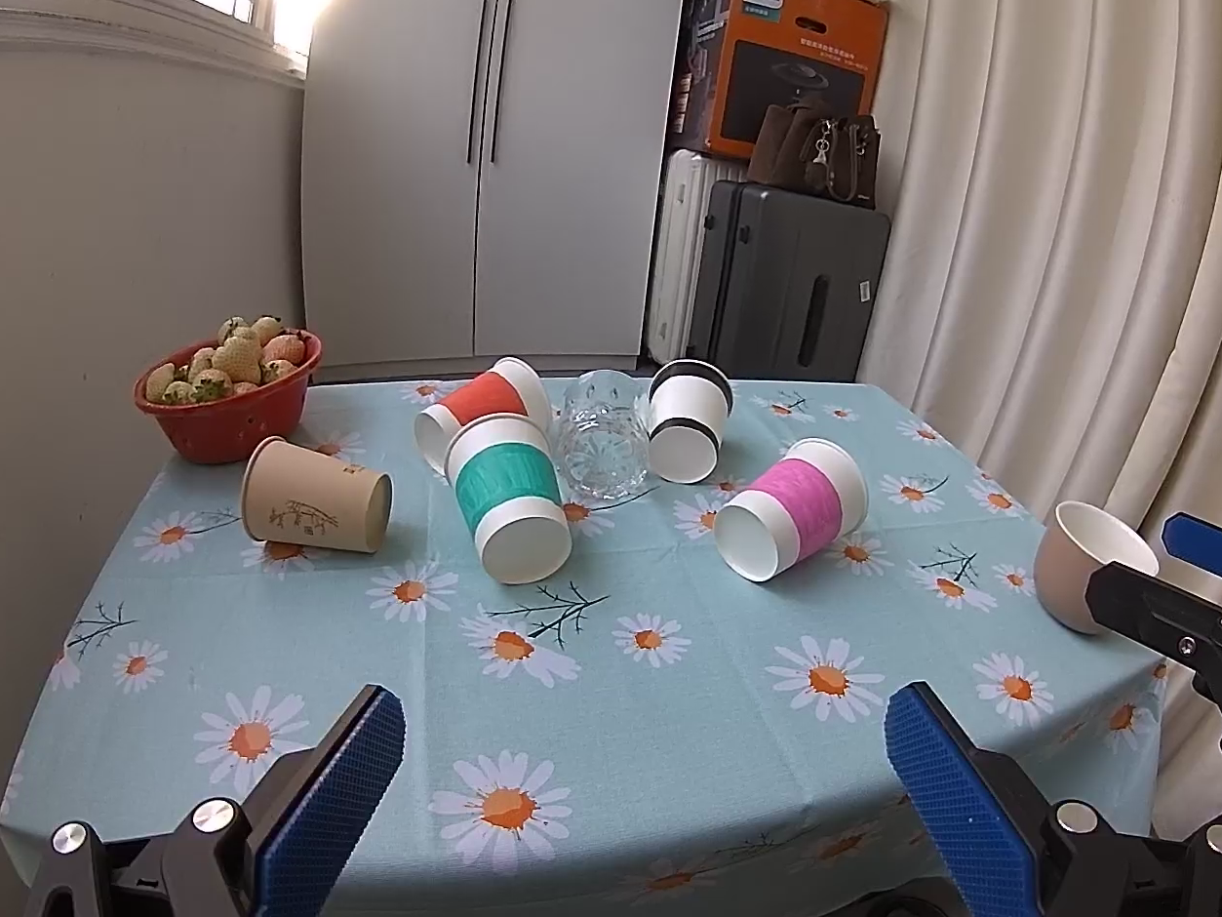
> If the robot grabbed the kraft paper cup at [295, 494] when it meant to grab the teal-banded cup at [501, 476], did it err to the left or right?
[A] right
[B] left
B
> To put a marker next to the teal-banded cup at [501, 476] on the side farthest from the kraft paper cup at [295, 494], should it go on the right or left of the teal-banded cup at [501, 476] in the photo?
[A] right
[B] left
A
